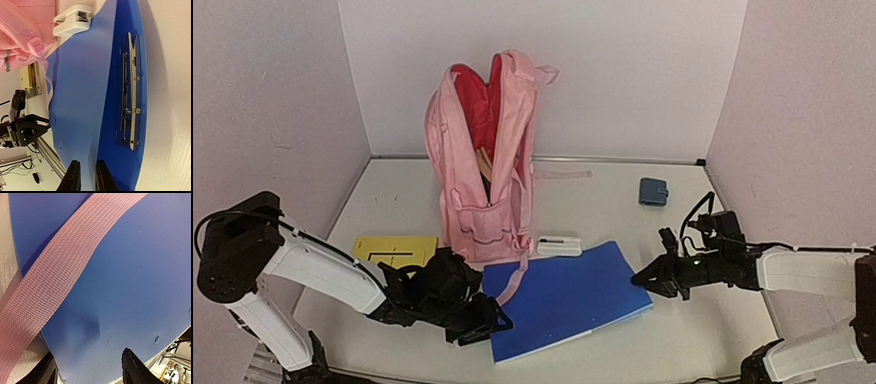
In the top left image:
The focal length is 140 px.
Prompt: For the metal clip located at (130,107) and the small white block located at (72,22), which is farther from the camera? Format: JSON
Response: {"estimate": "small white block"}

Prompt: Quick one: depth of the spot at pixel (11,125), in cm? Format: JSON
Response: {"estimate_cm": 29.0}

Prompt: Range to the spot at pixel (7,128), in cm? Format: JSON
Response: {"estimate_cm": 28.8}

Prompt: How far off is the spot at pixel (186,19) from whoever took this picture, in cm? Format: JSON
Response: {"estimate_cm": 9.2}

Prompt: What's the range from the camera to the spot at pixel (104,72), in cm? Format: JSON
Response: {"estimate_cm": 18.2}

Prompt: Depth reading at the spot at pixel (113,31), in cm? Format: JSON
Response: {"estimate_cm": 15.9}

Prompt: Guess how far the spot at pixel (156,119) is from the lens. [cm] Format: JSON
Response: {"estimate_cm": 13.4}

